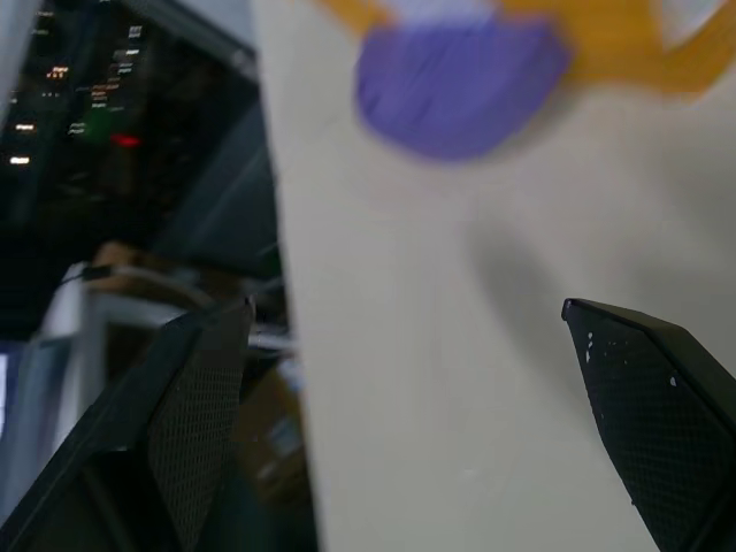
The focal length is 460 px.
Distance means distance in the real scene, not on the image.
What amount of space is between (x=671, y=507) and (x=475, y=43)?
16.6cm

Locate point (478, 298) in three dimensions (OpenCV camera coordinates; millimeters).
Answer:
(46, 9, 190)

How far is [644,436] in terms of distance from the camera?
7.3 cm

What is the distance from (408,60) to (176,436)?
0.608 ft

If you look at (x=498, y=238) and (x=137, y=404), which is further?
(x=498, y=238)

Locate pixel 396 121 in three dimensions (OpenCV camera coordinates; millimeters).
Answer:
(12, -69, 199)

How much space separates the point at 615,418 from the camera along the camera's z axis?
0.268ft

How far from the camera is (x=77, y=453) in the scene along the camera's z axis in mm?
56

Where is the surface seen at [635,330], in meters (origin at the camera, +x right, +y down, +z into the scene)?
(0.045, 0.009, 0.076)

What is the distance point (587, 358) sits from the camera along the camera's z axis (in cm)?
9.2

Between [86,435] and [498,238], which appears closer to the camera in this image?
[86,435]

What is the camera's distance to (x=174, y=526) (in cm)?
6.2

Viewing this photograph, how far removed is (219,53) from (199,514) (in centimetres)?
96.6

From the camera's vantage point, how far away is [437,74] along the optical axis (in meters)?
0.187

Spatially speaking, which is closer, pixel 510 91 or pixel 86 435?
pixel 86 435

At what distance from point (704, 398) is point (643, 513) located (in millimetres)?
25

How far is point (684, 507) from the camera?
6.4 cm

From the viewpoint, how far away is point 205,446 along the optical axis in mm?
72

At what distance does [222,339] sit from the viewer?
8.1 cm

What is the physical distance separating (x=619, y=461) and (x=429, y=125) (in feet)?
0.472
